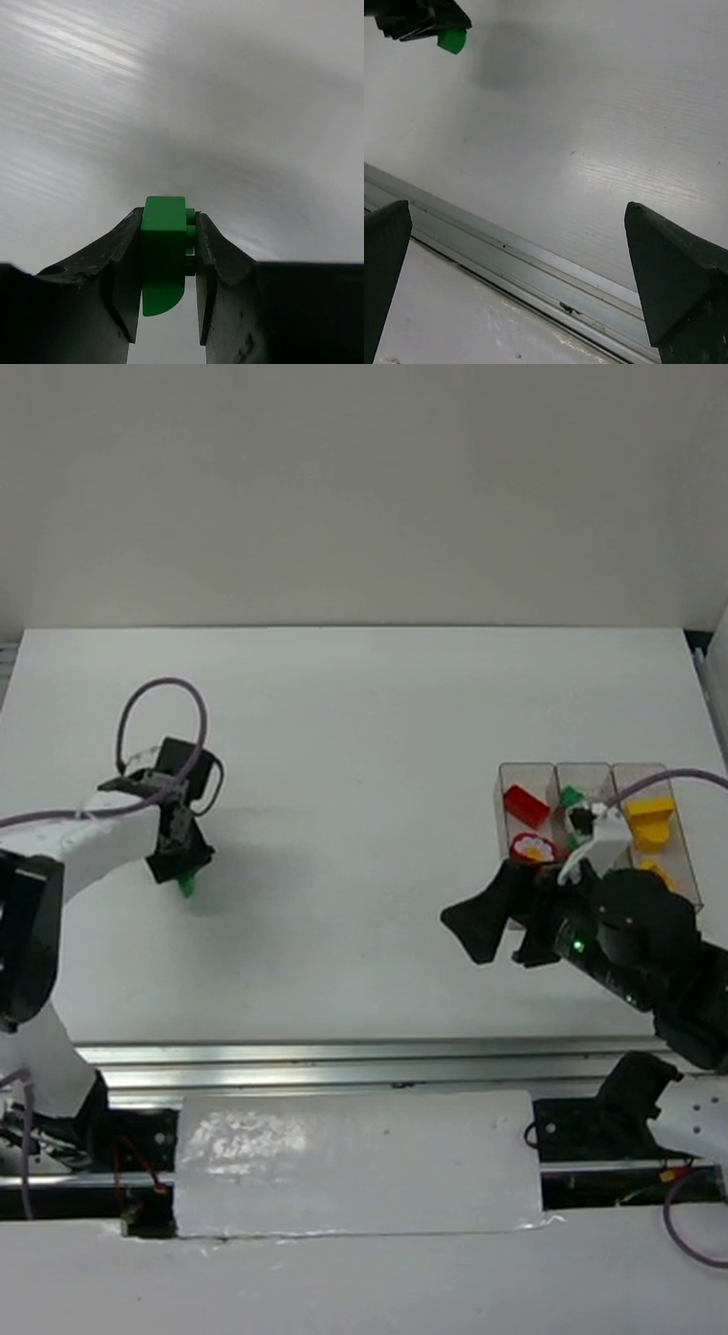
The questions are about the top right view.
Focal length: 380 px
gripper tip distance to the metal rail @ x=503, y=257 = 31cm
